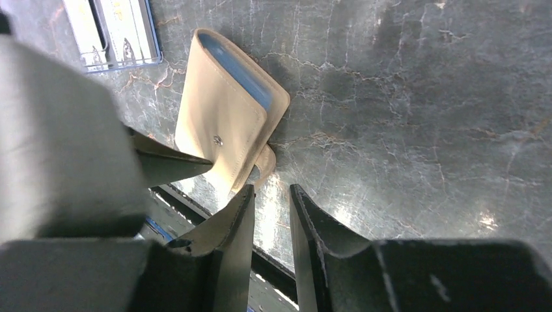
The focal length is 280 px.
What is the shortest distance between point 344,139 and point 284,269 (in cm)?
14.4

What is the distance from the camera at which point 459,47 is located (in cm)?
10.7

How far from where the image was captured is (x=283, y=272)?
9.74 inches

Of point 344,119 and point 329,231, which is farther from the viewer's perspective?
point 344,119

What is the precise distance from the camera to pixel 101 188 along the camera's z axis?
5.5 centimetres

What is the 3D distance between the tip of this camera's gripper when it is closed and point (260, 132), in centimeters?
3.7

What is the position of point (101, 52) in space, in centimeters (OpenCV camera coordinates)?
(-19.0, -11.4, 30.6)

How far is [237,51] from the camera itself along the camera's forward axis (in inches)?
7.04

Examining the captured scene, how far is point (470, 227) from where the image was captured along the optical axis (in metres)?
0.13

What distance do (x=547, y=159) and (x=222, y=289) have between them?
0.12 meters

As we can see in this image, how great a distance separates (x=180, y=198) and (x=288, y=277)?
0.16m

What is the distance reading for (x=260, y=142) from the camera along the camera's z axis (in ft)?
0.59

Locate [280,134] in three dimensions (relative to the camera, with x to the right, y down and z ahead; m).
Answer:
(0.004, -0.014, 0.182)

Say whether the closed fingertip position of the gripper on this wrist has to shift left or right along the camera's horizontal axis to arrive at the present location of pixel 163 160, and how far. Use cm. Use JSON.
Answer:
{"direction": "left", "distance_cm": 6.6}

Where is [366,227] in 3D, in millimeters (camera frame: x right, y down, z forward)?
(54, 41, 164)

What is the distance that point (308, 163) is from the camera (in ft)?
0.58

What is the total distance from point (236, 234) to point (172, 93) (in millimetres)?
200

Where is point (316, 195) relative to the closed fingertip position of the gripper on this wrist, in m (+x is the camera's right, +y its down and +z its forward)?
(0.028, 0.007, 0.031)

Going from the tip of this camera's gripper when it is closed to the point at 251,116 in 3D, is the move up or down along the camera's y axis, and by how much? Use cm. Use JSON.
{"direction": "up", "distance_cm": 4.1}

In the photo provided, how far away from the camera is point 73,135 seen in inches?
2.06

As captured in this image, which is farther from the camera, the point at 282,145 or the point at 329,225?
the point at 282,145

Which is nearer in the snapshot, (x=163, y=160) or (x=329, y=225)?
(x=329, y=225)

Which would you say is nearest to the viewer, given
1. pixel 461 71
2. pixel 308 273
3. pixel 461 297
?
pixel 461 297

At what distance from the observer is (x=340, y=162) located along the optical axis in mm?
160

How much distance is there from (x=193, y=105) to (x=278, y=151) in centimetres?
7.2

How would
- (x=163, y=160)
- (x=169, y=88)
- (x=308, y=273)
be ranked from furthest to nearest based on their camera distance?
(x=169, y=88) > (x=163, y=160) > (x=308, y=273)

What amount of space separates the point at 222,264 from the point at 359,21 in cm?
11.9
